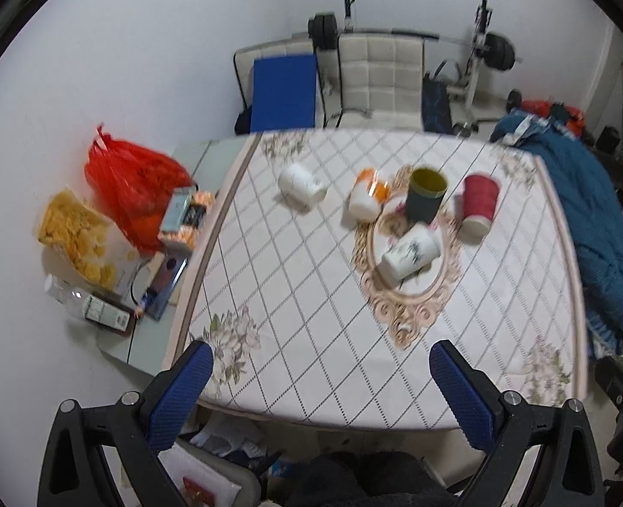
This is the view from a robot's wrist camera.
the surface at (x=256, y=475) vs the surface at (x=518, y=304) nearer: surface at (x=518, y=304)
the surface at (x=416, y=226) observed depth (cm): 43.8
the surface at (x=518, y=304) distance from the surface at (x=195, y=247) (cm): 69.5
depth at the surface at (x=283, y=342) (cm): 43.9
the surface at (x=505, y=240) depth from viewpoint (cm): 45.3
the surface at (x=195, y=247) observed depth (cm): 55.5
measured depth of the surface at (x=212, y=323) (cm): 47.6
